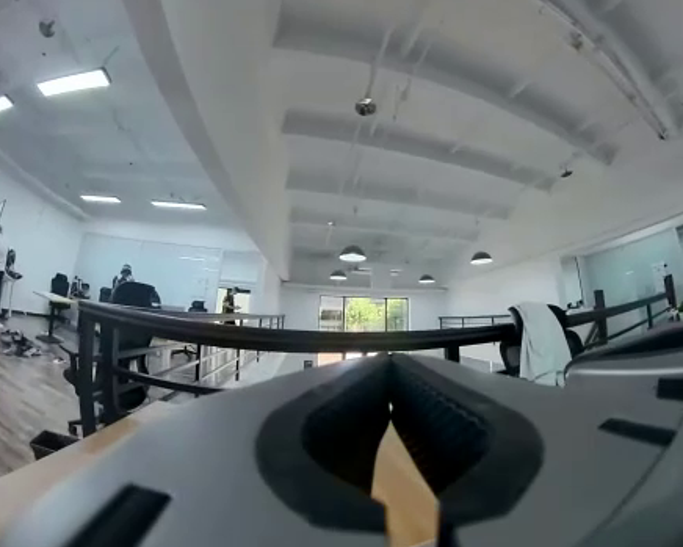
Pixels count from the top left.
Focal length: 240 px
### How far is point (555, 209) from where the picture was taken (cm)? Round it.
361 centimetres

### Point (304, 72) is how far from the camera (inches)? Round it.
87 inches

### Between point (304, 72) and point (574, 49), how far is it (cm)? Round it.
302 centimetres

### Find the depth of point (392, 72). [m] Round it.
1.97 metres

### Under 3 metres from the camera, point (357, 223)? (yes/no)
No

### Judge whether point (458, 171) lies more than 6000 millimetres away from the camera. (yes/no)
No

